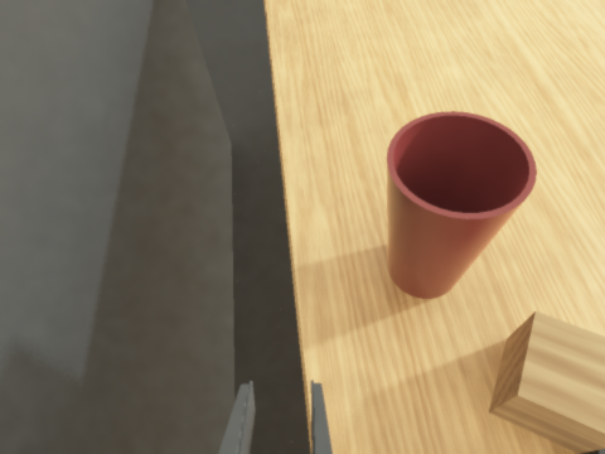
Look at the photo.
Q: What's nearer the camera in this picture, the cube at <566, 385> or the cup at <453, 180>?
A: The cube
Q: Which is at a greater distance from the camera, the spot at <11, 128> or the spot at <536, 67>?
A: The spot at <536, 67>
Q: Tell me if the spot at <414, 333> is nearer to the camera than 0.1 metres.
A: No
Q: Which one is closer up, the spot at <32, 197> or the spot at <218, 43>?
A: The spot at <32, 197>
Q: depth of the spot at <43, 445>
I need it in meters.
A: 0.286 metres
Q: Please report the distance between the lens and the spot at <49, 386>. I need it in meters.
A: 0.300 metres
